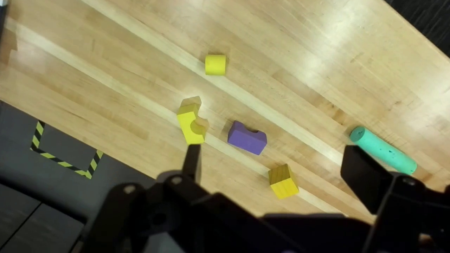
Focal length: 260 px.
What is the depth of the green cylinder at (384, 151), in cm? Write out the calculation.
True size ≈ 16.8 cm
Endpoints: (352, 130), (414, 171)
Apparent size = √((414 - 352)² + (171 - 130)²) = 74 px
Depth = focal length × true size / apparent size = 260 × 16.8 / 74 = 59.0 cm
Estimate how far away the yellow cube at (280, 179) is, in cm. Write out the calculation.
True size ≈ 7.4 cm
Endpoints: (275, 166), (288, 196)
Apparent size = √((288 - 275)² + (196 - 166)²) = 33 px
Depth = focal length × true size / apparent size = 260 × 7.4 / 33 = 58.3 cm
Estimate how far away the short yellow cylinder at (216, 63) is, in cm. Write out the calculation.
True size ≈ 3.7 cm
Endpoints: (216, 54), (216, 75)
Apparent size = 75 - 54 = 21 px
Depth = focal length × true size / apparent size = 260 × 3.7 / 21 = 45.8 cm
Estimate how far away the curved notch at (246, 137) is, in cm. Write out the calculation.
True size ≈ 8.1 cm
Endpoints: (229, 130), (265, 146)
Apparent size = √((265 - 229)² + (146 - 130)²) = 39 px
Depth = focal length × true size / apparent size = 260 × 8.1 / 39 = 54.0 cm
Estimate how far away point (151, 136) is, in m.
0.586
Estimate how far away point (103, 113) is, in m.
0.564
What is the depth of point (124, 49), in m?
0.490
